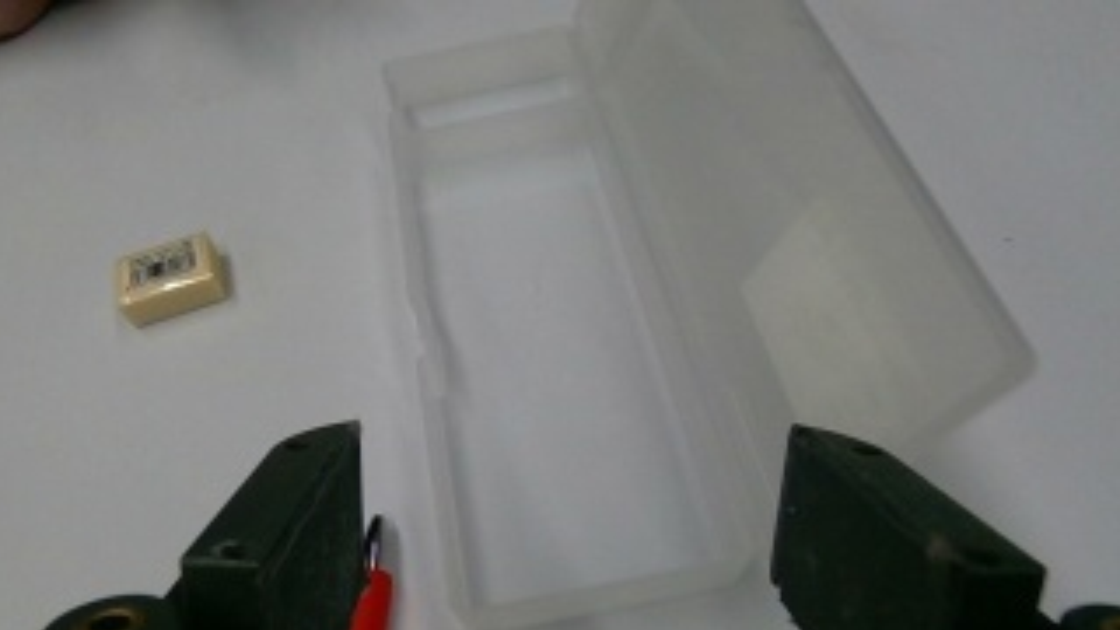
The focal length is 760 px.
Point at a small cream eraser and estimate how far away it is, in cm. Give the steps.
Position in the image: (169, 274)
Edges: (116, 297), (219, 262)
Apparent span = √((219 − 116)² + (297 − 262)²) = 109 px
Real span ≈ 3.5 cm
Depth = focal length × real span ÷ apparent span = 760 × 3.5 ÷ 109 = 24.4 cm
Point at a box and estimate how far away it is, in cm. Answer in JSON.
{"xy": [694, 281], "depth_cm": 22.8}
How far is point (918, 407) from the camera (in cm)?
13.5
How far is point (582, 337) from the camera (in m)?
0.231
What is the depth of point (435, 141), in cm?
28.3
